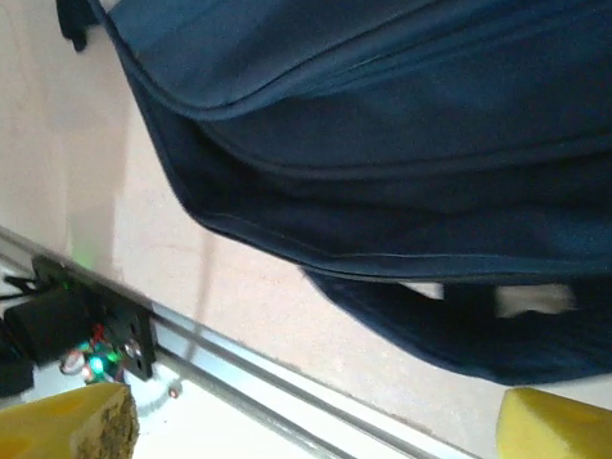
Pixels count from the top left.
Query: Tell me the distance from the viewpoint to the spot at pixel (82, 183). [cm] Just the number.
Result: 41.6
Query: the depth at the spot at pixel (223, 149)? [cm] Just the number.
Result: 21.0
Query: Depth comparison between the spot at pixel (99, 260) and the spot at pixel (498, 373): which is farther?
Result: spot at pixel (99, 260)
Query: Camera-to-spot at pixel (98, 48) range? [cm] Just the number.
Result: 34.0
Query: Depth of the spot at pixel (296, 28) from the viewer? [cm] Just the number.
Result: 15.3
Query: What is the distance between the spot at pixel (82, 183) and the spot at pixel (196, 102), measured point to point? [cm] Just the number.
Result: 27.4
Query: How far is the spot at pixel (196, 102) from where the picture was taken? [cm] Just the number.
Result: 18.3
